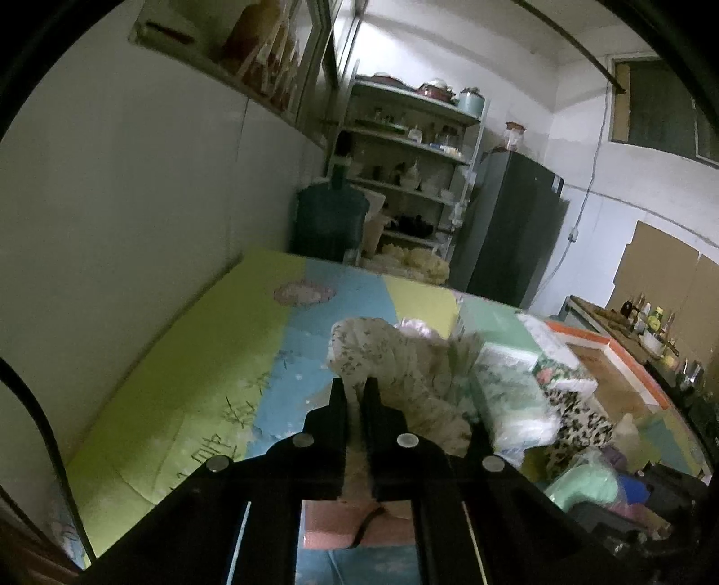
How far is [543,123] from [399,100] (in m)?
1.51

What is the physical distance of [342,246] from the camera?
0.99 metres

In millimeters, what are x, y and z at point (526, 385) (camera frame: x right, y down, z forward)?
(123, 52, 169)

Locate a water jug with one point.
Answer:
(330, 221)

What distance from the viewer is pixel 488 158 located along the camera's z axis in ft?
5.81

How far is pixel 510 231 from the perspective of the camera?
176.0cm

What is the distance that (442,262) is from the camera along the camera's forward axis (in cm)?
129.9

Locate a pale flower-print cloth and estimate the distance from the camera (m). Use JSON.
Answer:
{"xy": [396, 355], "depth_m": 0.137}

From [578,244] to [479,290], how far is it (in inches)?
36.97

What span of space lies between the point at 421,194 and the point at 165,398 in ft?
6.48

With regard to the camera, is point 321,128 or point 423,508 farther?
point 321,128

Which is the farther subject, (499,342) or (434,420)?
(499,342)

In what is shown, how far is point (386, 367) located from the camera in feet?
0.43

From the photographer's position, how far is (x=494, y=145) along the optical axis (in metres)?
1.89

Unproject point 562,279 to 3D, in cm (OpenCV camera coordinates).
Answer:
(164.0, -27.5, 174.7)

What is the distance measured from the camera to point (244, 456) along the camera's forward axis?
146mm

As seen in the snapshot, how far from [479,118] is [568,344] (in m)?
1.92

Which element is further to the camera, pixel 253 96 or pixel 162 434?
pixel 253 96

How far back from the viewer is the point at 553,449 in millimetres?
151
